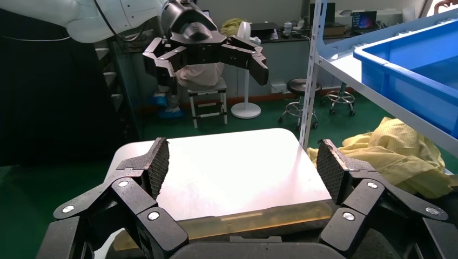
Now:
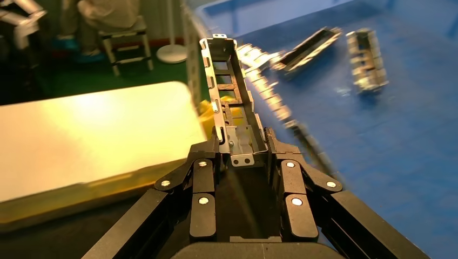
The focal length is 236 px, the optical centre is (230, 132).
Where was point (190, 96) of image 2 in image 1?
[300, 141]
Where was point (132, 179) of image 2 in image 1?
[265, 218]
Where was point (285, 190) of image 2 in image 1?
on the gripper
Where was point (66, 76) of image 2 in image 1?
[153, 127]
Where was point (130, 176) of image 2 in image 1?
[262, 214]
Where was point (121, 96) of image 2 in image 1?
[232, 139]
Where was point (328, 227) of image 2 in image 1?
on the gripper
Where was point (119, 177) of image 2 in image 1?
[251, 214]
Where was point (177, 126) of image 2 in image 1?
[292, 170]
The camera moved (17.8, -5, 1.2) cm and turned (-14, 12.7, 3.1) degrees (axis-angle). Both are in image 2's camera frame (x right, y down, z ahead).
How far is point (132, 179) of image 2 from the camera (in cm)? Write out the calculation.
Same point in image 1: (265, 218)
Lens distortion: small
Corrected for the turn = (265, 218) rotated by (14, -12.7, -3.1) degrees = (215, 156)
Parallax in x = 215 - 132 = 83 px
Pixels from centre = 215 - 230 = -15 px
Depth = (focal length × move right - pixels from centre × move ahead) / parallax = (236 × 17.8 - (-15) × 1.2) / 83 = (4200.8 - (-18)) / 83 = 4218.8 / 83 = 50.8 cm
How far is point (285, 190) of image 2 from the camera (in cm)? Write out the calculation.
Same point in image 1: it moves with the camera, so can't triangulate
Depth ≈ 9.1 cm
